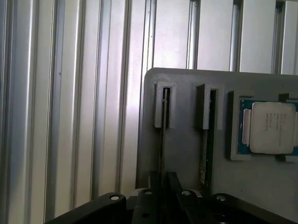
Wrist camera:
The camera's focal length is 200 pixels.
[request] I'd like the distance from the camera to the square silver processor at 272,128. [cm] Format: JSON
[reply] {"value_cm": 16.6}
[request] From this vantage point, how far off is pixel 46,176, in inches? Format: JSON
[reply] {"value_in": 7.0}
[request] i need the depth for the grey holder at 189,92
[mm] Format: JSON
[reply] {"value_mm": 177}
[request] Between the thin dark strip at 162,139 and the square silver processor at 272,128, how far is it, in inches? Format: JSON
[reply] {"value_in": 3.6}
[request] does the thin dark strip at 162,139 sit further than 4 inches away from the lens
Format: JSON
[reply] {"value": true}
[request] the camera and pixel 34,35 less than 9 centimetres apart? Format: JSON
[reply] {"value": false}
